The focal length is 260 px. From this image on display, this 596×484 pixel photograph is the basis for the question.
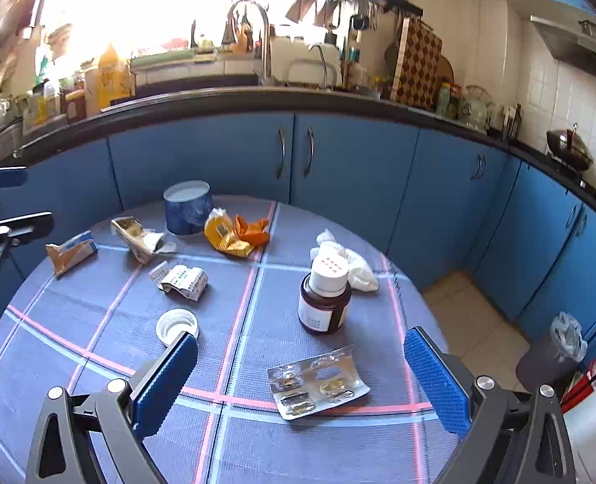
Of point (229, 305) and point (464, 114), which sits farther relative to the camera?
point (464, 114)

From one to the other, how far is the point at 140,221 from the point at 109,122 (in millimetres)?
205

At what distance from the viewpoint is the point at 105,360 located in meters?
0.169

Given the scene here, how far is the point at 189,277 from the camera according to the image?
247mm

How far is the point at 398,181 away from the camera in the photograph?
684mm

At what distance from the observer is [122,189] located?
410 mm

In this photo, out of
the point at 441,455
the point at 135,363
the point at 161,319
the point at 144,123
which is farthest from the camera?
the point at 144,123

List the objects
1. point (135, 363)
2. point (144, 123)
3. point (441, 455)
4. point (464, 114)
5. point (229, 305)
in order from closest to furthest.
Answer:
1. point (441, 455)
2. point (135, 363)
3. point (229, 305)
4. point (144, 123)
5. point (464, 114)

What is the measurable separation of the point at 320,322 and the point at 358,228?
55.2 centimetres

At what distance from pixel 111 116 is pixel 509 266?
155.1cm

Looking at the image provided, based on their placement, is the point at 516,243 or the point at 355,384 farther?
the point at 516,243

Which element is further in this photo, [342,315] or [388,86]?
[388,86]

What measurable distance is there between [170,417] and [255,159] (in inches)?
18.37

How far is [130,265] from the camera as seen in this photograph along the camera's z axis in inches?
10.95

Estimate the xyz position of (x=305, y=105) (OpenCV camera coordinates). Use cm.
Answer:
(1.5, -28.2, 47.1)

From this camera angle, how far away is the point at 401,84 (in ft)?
2.851

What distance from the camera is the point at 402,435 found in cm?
14.2

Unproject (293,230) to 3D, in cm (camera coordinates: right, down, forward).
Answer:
(-0.6, -1.6, 36.2)

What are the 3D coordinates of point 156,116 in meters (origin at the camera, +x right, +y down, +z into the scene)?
(-0.254, -0.230, 0.368)

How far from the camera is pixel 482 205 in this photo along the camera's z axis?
0.957 m

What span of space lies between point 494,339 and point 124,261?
54.10 inches

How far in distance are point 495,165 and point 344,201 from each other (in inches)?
31.64

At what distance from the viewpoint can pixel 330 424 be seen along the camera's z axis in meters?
0.153
